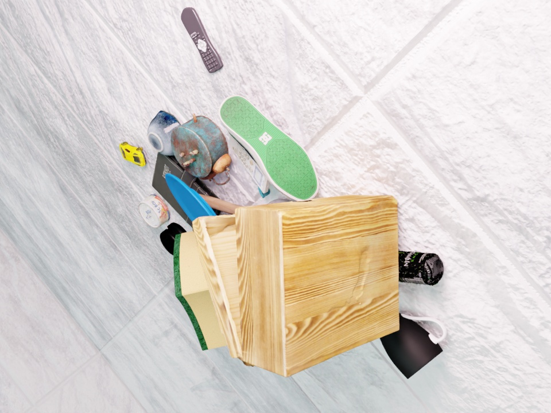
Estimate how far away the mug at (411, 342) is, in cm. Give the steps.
Endpoints: (400, 314), (436, 356)
Actual size ≈ 10.1 cm
Apparent size = √((436 - 400)² + (356 - 314)²) = 55 px
Focal length ≈ 530 px
Distance from the camera = focal length · actual size / apparent size = 530 · 10.1 / 55 = 97.3 cm
